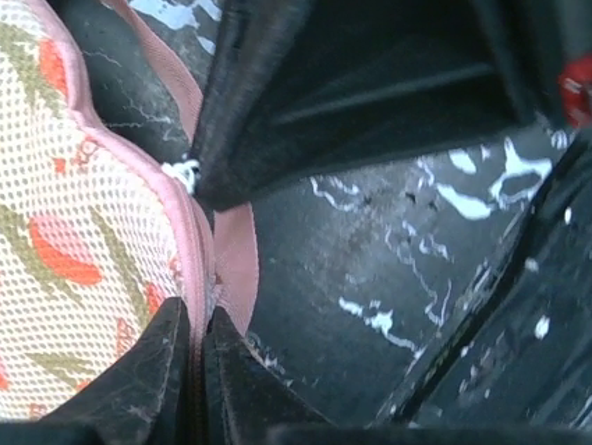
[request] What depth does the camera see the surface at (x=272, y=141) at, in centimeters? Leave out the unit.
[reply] 14.0
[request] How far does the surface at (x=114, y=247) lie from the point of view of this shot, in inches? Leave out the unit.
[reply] 6.2
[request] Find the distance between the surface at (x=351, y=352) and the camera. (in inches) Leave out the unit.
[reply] 11.0
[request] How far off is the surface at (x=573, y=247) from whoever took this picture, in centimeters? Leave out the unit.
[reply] 28.6
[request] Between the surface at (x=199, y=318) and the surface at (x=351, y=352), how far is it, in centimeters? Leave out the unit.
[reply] 16.5
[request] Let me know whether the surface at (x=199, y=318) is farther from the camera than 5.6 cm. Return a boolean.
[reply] True
